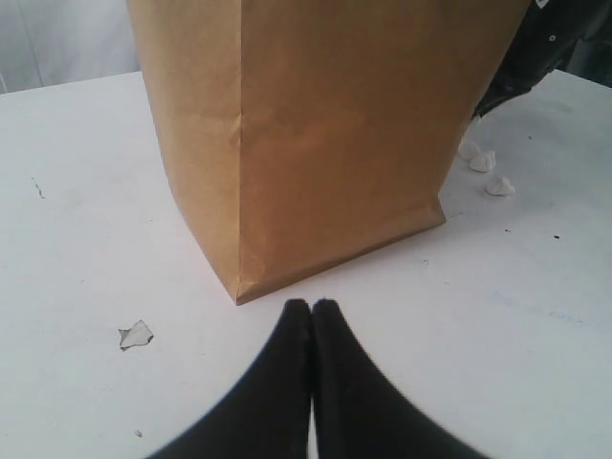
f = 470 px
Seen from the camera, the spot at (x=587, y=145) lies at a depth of 559mm.
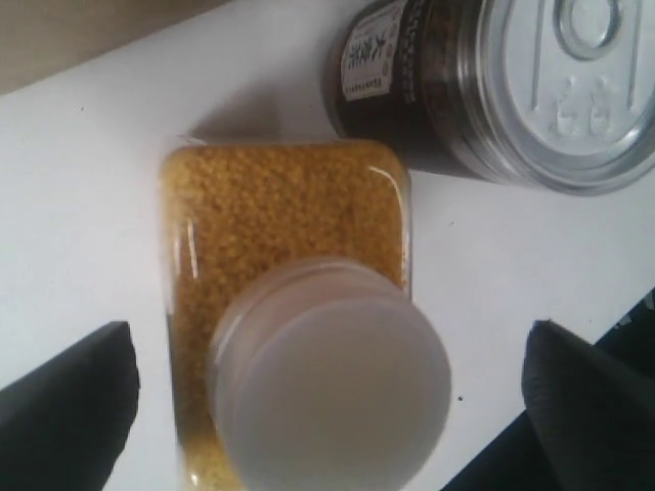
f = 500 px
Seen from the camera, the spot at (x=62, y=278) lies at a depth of 212mm.
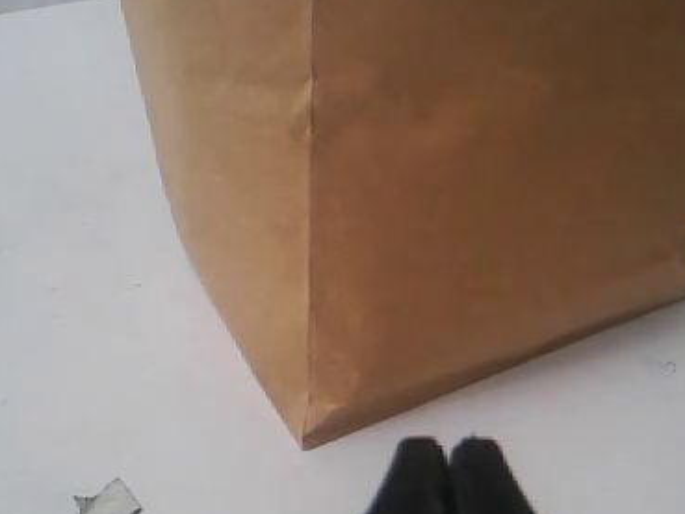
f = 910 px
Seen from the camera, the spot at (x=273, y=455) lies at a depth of 334mm.
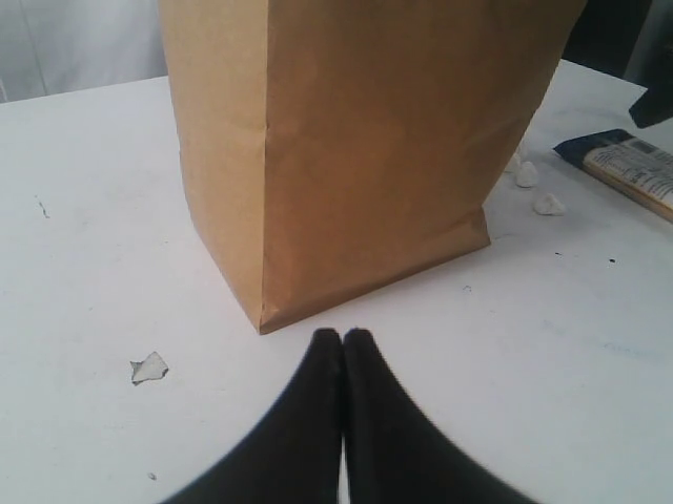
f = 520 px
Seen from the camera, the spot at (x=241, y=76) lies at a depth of 233mm.
